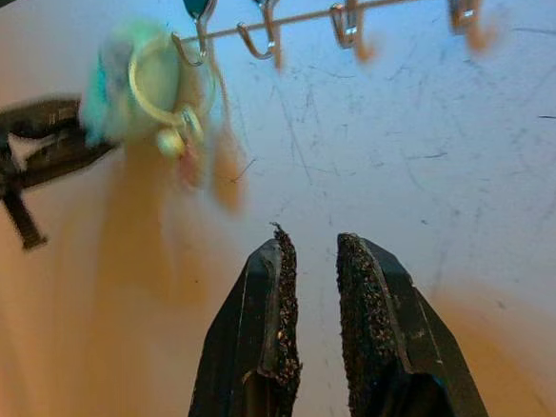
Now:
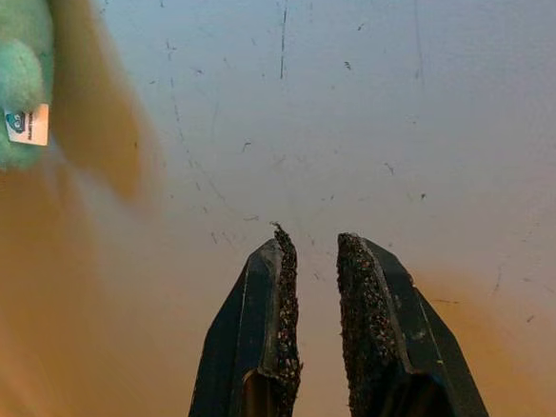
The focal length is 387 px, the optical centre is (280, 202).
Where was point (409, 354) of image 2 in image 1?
on the gripper
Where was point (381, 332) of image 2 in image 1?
on the gripper
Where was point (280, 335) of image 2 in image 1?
on the gripper
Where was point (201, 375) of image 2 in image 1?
on the gripper
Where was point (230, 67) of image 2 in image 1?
hidden
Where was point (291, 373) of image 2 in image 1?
on the gripper
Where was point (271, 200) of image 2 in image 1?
hidden
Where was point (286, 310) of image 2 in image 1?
on the gripper
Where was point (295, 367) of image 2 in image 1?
on the gripper
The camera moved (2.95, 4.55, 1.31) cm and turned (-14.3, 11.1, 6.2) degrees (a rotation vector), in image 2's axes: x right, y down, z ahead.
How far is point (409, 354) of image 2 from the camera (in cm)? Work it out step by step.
Match in image 1: it moves with the camera, so can't triangulate
Estimated depth: about 6.8 cm
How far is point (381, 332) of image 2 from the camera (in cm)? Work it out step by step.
Match in image 1: it moves with the camera, so can't triangulate
Estimated depth: about 7.3 cm
